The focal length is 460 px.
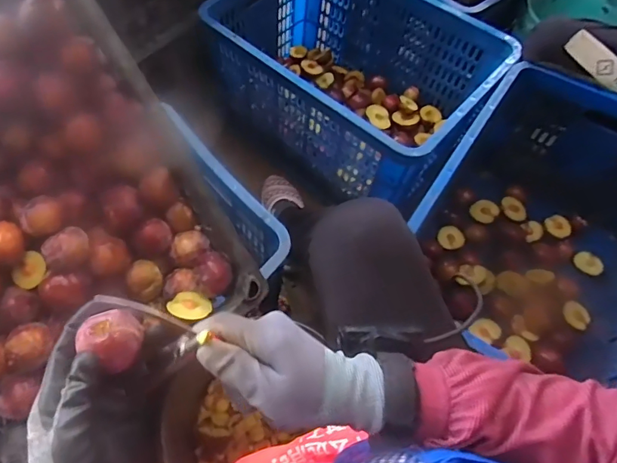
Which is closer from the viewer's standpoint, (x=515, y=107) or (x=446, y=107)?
(x=515, y=107)

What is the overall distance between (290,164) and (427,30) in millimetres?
413

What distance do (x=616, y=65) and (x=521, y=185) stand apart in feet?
0.97

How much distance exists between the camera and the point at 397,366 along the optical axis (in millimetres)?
359

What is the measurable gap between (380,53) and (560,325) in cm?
72.6

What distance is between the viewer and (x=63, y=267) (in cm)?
50.2

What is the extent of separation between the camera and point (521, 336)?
2.993 feet

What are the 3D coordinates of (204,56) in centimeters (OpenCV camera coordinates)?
(-22.6, -38.1, 94.2)

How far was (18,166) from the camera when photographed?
21.56 inches

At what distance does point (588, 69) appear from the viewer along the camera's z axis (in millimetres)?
821

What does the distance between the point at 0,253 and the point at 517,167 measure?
0.97 m

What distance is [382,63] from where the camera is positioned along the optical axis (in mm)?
1179

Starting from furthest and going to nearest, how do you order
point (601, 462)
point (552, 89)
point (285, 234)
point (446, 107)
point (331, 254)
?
1. point (446, 107)
2. point (552, 89)
3. point (285, 234)
4. point (331, 254)
5. point (601, 462)

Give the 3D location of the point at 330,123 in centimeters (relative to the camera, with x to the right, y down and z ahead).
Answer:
(3.8, -20.1, 84.0)

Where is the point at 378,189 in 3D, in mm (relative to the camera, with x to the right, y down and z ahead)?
(129, -83, 890)

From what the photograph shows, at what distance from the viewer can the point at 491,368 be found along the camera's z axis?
14.19 inches

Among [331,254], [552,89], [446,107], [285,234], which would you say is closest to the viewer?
[331,254]

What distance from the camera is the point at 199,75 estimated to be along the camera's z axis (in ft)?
3.21

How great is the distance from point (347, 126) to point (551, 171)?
18.17 inches

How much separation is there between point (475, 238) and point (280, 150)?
0.46 metres

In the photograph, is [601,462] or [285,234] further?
[285,234]

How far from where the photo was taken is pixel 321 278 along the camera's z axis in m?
0.57

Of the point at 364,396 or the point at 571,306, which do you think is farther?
the point at 571,306
